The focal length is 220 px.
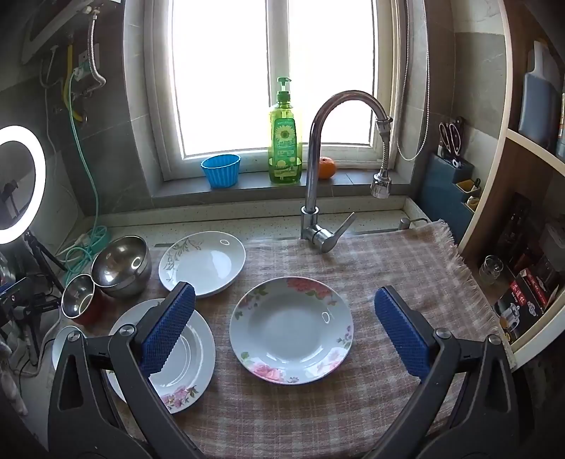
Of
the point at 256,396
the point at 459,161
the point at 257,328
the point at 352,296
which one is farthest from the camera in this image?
the point at 459,161

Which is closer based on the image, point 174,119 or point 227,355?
point 227,355

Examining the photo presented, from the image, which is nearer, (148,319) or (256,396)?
(148,319)

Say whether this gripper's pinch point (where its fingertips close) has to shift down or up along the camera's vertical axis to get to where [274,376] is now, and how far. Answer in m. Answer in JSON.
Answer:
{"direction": "down", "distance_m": 0.162}

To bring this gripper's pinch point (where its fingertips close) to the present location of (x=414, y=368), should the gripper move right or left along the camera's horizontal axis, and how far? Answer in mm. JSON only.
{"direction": "right", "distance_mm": 52}

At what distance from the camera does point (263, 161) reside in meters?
0.660

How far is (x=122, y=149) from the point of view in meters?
0.464

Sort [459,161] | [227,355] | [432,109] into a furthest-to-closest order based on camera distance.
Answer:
1. [432,109]
2. [459,161]
3. [227,355]

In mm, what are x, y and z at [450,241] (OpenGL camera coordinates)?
(399, -43, -407)

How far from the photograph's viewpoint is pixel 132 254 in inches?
14.94

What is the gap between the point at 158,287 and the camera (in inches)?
14.68

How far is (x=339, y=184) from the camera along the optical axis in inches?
23.45

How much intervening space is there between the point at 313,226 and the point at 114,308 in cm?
46.2

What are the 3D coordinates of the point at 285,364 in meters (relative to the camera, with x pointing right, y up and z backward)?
(0.003, -0.200, -0.261)

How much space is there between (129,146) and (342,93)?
548mm

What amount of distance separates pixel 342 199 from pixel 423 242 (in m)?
0.258

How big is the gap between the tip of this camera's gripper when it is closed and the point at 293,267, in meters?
0.297

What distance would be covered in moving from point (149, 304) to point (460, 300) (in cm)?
60.3

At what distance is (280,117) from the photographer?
49.0 centimetres

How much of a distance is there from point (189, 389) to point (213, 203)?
1.580 ft

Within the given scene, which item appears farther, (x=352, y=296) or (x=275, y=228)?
(x=275, y=228)

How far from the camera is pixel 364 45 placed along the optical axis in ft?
1.613

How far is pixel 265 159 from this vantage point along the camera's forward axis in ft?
2.157

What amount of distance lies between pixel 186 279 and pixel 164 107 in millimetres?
511

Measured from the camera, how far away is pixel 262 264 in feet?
1.416

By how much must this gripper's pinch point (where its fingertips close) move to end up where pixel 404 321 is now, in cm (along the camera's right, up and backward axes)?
(5.2, -0.6, 5.2)

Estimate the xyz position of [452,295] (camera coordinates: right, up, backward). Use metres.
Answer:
(0.349, -0.149, -0.330)
